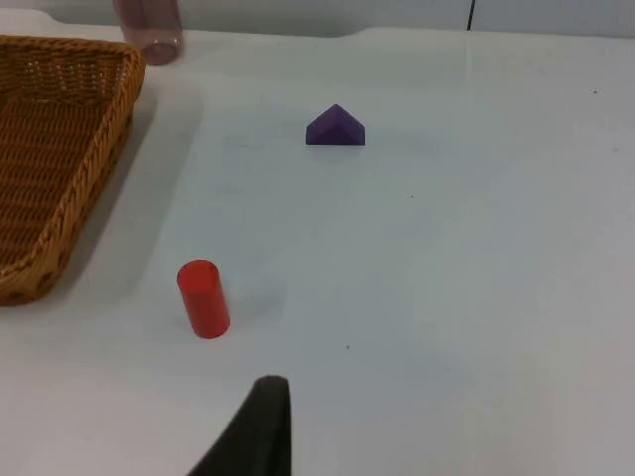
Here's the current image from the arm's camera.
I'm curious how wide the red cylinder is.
3 centimeters
